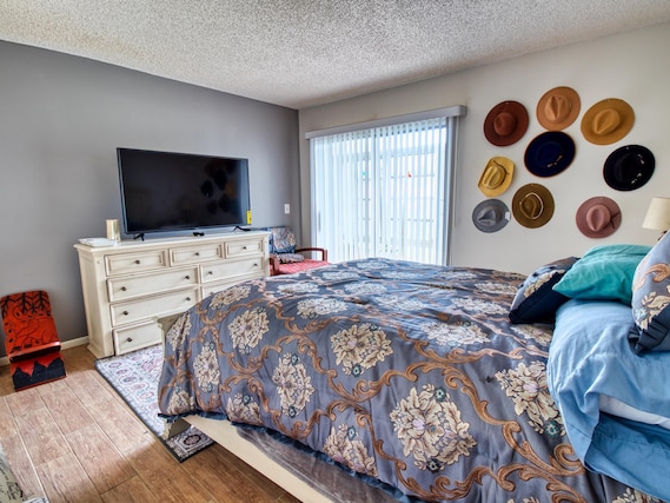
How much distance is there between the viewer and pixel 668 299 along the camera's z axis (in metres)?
0.70

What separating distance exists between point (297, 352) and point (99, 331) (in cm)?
240

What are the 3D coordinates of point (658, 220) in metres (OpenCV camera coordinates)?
(2.13, -0.20, 2.20)

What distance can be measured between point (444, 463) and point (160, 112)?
12.5ft

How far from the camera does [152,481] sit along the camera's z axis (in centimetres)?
164

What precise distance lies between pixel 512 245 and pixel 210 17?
3.01m

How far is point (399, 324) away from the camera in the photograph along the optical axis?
4.23 feet

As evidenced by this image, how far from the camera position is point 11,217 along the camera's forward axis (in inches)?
112

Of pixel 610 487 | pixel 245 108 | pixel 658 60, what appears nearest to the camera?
pixel 610 487

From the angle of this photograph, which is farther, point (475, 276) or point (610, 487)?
point (475, 276)

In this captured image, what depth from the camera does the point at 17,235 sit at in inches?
113

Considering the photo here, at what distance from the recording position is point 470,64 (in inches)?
124

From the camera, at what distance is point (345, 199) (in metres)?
4.33

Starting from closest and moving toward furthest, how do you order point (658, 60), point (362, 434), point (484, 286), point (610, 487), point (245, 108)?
point (610, 487)
point (362, 434)
point (484, 286)
point (658, 60)
point (245, 108)

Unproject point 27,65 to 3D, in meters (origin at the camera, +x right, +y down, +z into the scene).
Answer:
(-2.36, -1.44, 2.83)

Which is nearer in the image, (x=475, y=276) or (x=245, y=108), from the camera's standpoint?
(x=475, y=276)

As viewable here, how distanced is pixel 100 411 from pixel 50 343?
100 cm

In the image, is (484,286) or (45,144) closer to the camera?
(484,286)

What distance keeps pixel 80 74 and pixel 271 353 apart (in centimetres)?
315

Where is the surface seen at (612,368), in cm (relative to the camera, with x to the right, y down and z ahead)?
(59, 25, 72)

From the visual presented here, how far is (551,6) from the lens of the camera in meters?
2.18

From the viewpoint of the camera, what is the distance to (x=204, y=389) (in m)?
1.63

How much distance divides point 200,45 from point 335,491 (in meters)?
3.08
